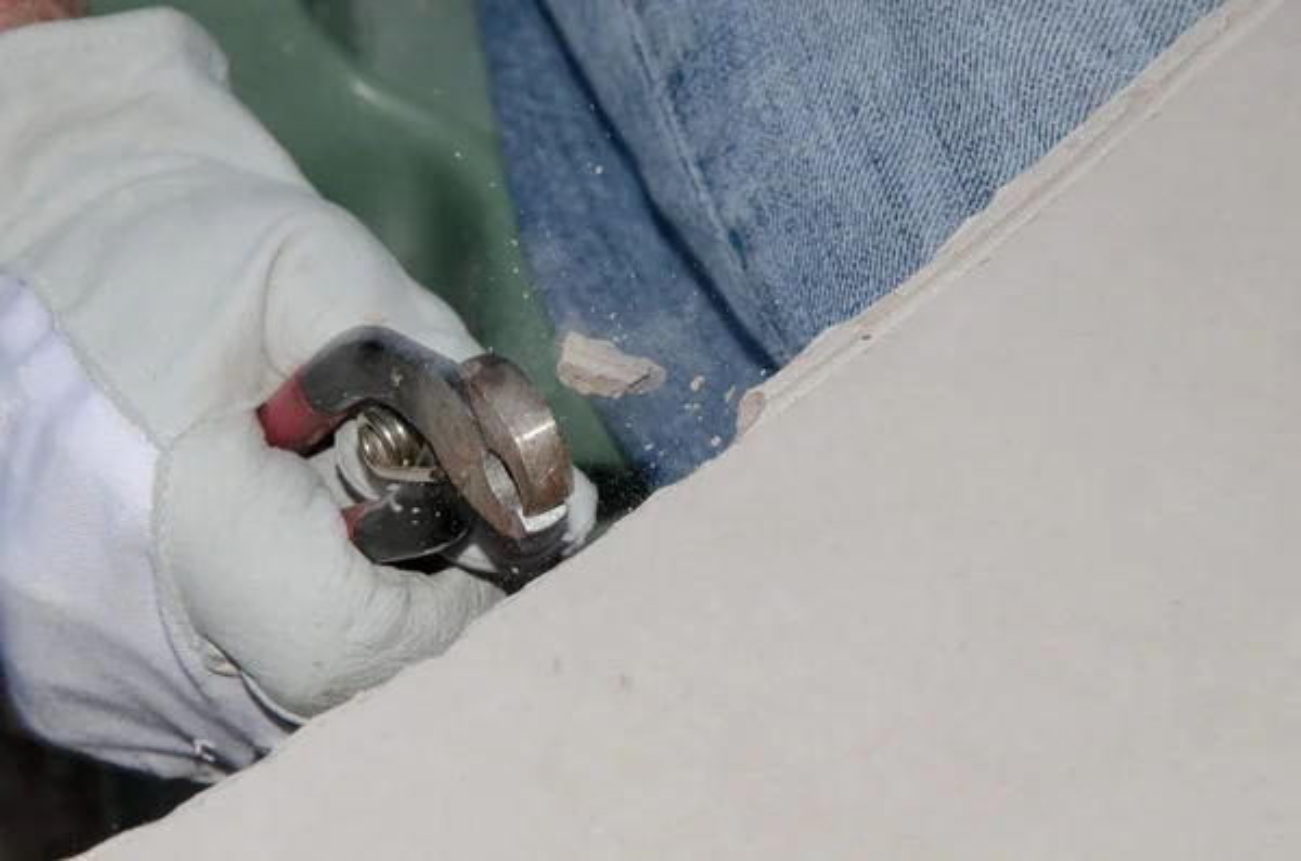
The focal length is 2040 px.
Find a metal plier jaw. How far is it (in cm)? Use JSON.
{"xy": [426, 443], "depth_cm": 45.4}
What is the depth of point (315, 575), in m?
0.46
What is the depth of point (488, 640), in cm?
35.4
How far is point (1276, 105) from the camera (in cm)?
38.0
